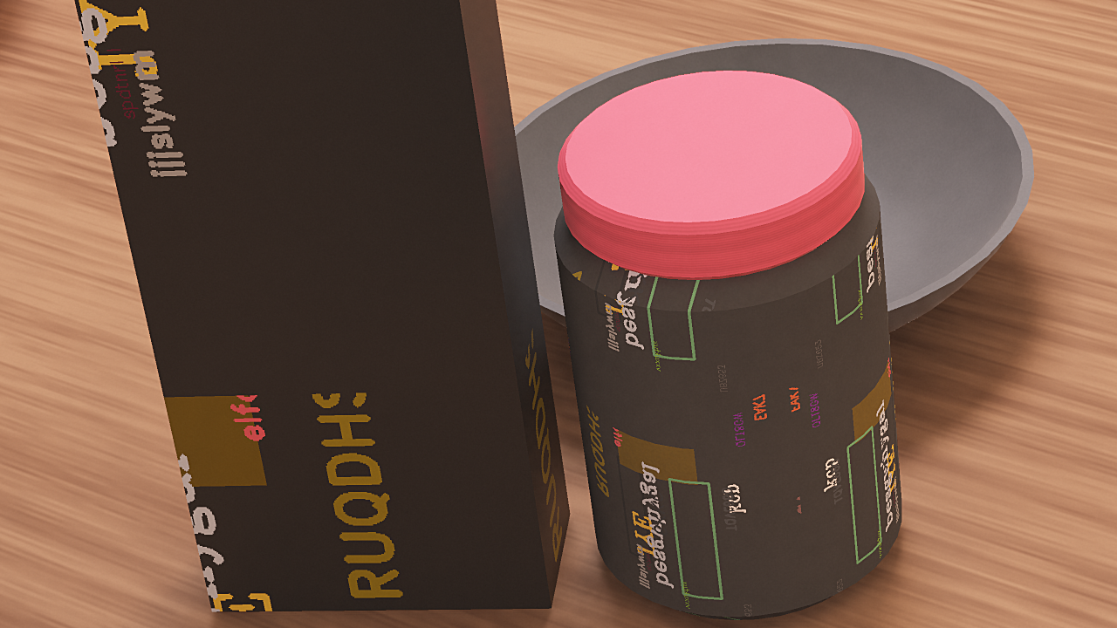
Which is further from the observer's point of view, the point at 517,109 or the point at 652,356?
the point at 517,109

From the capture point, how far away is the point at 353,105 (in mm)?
718

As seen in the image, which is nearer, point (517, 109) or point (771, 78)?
point (771, 78)

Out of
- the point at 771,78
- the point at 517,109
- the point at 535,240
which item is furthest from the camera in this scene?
the point at 517,109

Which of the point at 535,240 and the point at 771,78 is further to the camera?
the point at 535,240

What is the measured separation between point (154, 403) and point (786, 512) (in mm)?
204

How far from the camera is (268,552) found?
79.3cm

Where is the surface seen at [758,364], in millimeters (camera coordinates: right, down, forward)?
(44, 11, 734)

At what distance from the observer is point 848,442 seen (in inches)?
29.80

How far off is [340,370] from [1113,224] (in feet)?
0.81

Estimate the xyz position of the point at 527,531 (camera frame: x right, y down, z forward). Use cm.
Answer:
(-0.7, 5.1, 78.0)

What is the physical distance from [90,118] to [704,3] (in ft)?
0.63

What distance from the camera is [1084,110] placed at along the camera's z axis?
95.1 cm

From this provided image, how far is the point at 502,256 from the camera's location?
741mm

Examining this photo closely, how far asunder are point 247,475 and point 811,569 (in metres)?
0.13

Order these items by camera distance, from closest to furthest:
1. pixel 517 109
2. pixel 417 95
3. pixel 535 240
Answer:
pixel 417 95 → pixel 535 240 → pixel 517 109

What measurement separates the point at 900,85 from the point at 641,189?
0.688ft

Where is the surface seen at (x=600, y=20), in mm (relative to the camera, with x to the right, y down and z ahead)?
(13, -90, 1027)

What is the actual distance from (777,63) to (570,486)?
6.54 inches

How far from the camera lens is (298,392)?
765 millimetres

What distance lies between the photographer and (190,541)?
0.83 m

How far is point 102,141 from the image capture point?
1.00 m

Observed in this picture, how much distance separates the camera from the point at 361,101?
718 millimetres
